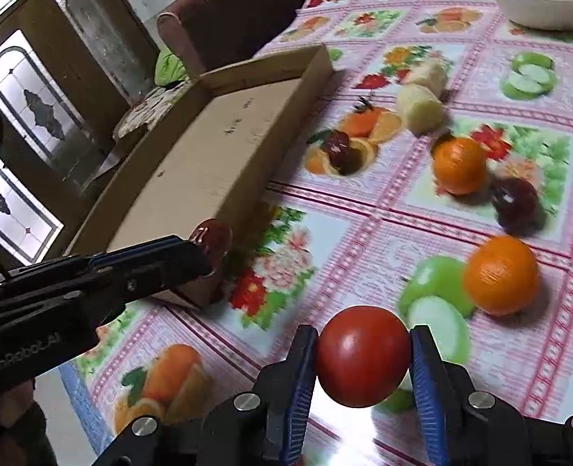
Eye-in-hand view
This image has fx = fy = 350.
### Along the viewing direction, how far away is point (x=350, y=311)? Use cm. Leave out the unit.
11.2

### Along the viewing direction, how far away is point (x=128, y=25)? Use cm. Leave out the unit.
266.5

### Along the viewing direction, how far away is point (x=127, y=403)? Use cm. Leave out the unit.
20.5

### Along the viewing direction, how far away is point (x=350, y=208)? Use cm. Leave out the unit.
22.8

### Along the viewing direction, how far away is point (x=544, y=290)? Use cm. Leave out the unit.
13.3

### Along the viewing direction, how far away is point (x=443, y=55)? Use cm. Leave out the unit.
29.6

